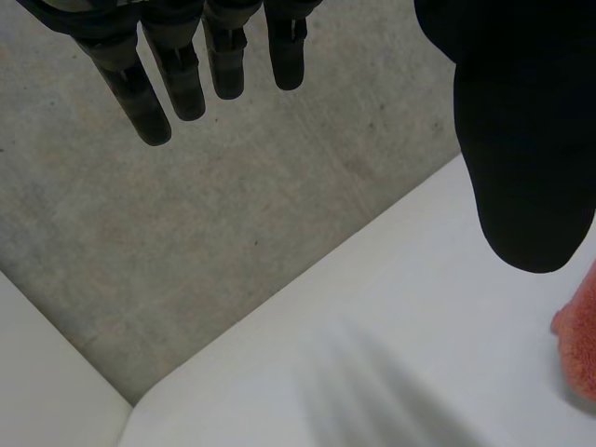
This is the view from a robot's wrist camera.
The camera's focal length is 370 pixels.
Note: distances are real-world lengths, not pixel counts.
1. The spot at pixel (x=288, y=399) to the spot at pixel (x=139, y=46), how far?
roughly 58.1 cm
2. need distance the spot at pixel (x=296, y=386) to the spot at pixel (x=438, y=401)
Roughly 16.8 cm in a straight line.
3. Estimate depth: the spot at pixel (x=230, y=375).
It's roughly 50.8 cm from the lens.
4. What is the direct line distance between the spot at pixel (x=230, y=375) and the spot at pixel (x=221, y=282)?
It's about 20.2 cm.
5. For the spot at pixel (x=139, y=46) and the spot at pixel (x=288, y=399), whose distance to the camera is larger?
The spot at pixel (x=139, y=46) is farther.
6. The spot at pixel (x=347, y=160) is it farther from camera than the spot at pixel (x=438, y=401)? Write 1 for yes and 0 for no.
1
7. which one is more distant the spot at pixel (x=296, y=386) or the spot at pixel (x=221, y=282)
The spot at pixel (x=221, y=282) sits farther back.
